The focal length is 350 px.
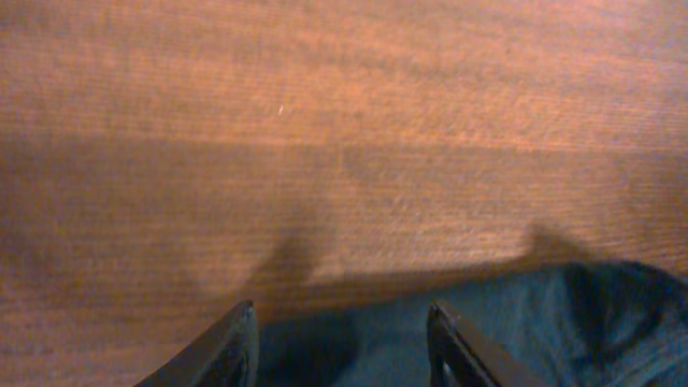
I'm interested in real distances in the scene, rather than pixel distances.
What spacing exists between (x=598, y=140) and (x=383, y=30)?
0.416ft

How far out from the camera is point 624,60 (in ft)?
0.674

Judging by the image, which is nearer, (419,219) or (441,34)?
(419,219)

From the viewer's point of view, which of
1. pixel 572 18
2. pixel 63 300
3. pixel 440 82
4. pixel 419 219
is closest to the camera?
pixel 63 300

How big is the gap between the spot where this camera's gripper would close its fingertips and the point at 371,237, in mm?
46

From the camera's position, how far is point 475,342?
68 millimetres

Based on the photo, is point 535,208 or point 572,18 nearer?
point 535,208

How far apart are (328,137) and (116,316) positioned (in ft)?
0.316

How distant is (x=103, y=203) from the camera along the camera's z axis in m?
0.116

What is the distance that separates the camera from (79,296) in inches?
4.23

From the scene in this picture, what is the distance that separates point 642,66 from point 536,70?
0.081 meters

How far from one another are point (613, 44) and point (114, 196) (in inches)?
10.66

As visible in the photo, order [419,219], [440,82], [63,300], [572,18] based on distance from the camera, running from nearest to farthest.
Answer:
[63,300] → [419,219] → [440,82] → [572,18]

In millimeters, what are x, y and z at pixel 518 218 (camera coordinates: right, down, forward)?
(78, 11, 157)

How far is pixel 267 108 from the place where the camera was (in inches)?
5.52

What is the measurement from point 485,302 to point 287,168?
0.094 meters

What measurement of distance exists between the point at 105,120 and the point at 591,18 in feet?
0.859

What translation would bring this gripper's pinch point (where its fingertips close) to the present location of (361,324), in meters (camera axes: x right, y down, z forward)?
(0.007, 0.013, 0.031)

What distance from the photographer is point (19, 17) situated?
0.411 ft

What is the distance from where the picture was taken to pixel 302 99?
14.5cm

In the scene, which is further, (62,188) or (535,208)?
(535,208)

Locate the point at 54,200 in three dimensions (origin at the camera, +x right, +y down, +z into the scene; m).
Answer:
(-0.095, 0.002, 0.113)

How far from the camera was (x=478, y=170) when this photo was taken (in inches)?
6.22

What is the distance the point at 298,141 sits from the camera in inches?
5.50

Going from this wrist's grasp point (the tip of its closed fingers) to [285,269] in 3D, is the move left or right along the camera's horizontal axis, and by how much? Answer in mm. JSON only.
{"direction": "left", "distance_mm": 20}

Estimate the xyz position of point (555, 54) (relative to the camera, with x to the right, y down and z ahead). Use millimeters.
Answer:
(117, -78, 192)

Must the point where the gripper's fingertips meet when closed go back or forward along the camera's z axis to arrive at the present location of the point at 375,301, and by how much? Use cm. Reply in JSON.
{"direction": "forward", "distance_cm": 3.5}
